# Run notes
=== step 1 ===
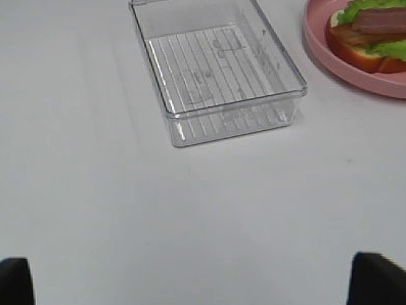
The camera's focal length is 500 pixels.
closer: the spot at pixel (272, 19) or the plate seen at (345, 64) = The plate seen at (345, 64)
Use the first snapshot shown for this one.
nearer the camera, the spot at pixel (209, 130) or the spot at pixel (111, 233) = The spot at pixel (111, 233)
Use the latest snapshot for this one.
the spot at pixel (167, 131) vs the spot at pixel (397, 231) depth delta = 70 millimetres
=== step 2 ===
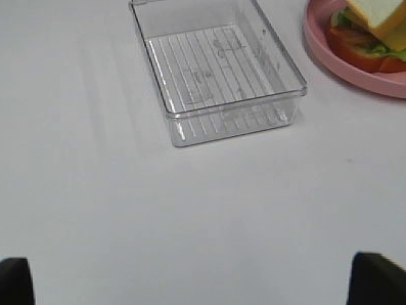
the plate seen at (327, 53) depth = 532 millimetres
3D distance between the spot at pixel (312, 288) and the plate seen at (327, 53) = 258 millimetres
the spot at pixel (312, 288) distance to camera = 384 millimetres
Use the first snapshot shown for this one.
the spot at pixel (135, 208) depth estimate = 429 millimetres
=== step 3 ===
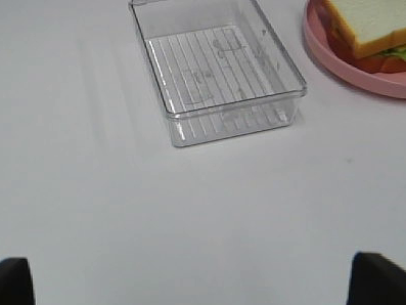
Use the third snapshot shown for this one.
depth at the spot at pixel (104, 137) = 481 millimetres
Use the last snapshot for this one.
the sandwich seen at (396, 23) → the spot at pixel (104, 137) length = 311 millimetres
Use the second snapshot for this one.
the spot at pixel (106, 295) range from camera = 375 millimetres
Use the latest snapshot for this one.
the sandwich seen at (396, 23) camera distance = 516 millimetres
